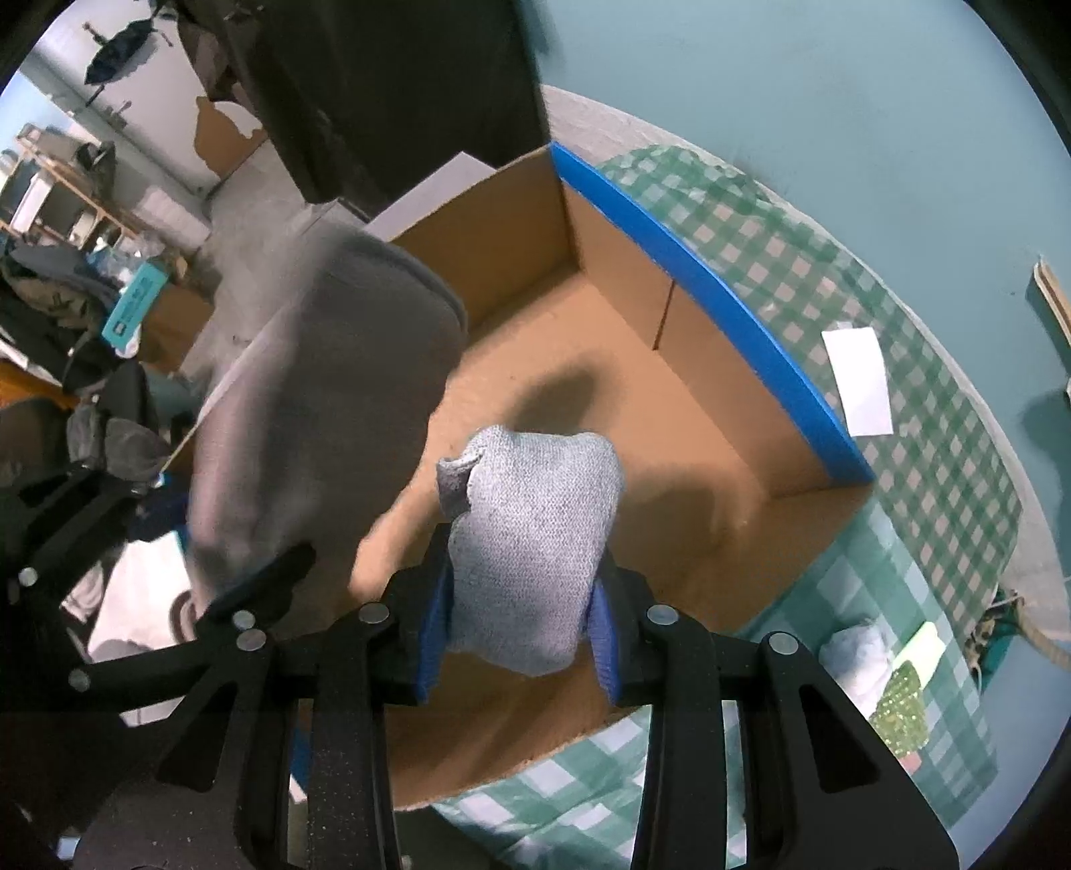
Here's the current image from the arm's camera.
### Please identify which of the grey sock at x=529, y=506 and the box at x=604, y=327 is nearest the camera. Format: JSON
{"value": "grey sock"}

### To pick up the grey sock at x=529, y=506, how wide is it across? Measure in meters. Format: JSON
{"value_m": 0.036}

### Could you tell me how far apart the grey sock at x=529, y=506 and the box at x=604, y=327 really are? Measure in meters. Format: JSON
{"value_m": 0.203}

